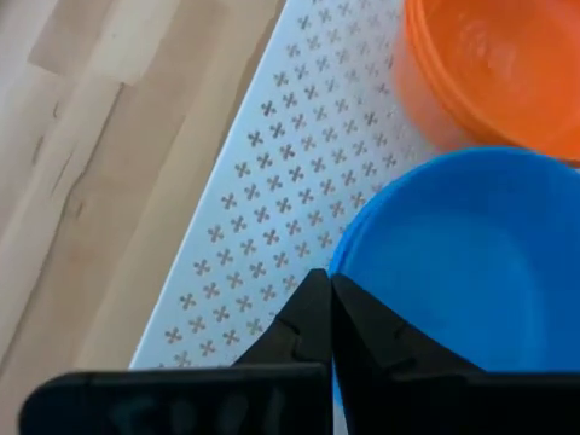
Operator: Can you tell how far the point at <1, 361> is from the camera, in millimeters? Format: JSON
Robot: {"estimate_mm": 286}
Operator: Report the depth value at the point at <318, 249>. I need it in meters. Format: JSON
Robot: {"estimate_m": 0.182}
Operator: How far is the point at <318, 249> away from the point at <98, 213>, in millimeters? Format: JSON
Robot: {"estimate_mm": 203}
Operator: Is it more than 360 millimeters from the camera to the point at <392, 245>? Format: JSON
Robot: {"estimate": false}
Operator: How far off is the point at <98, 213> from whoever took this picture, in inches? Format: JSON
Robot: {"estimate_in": 12.0}
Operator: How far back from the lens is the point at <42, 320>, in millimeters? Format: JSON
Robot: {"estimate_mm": 292}
